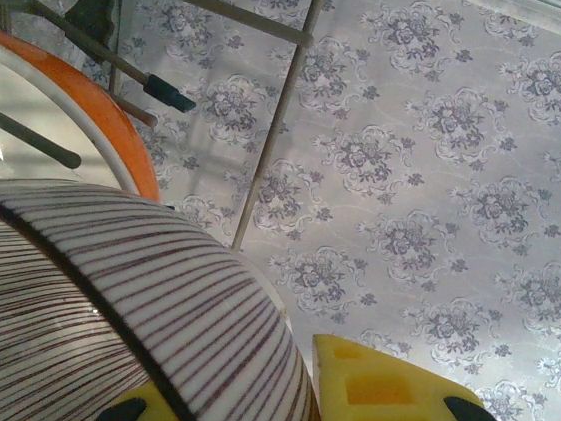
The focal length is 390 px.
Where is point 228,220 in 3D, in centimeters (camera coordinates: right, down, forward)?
(-4.7, 0.9, 35.6)

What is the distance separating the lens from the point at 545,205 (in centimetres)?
33.8

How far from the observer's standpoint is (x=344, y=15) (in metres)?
0.34

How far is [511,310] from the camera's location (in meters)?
0.34

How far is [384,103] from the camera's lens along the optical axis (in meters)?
0.34

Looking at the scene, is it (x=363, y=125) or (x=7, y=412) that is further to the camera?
(x=363, y=125)

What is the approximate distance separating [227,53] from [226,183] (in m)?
0.12

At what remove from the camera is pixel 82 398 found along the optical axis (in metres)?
0.12

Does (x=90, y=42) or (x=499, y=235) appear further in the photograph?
(x=499, y=235)

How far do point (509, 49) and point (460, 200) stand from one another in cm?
13.9

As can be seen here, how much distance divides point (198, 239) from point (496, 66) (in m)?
0.35

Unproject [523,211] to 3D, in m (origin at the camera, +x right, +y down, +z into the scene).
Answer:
(0.216, 0.001, 0.340)

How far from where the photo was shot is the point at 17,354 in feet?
0.39

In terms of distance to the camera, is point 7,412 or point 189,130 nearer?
point 7,412

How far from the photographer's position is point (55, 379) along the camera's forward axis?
0.12 meters

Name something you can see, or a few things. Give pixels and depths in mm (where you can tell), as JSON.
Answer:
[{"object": "brown-striped white bowl", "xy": [116, 307], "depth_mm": 47}, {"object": "orange bowl", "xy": [116, 131]}]

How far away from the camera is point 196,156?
1.163 feet

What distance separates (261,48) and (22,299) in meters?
0.29
